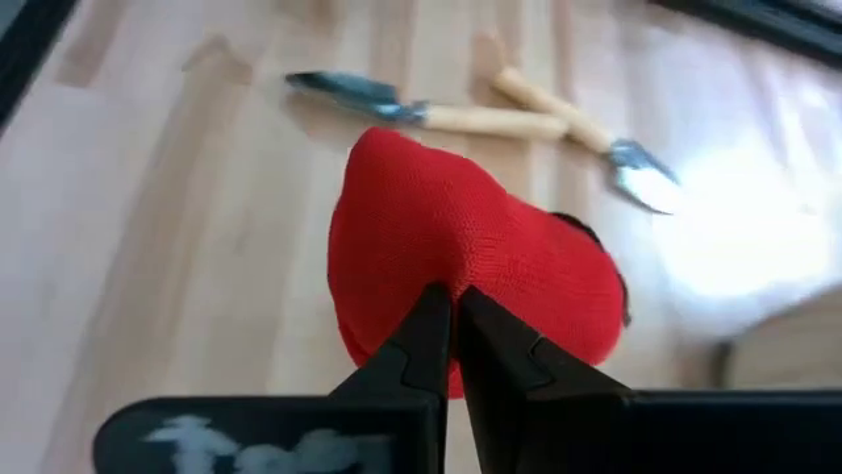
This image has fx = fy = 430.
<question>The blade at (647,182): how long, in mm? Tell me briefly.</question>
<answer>close to 67 mm</answer>
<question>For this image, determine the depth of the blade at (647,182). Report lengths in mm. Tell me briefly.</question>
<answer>Roughly 306 mm.</answer>
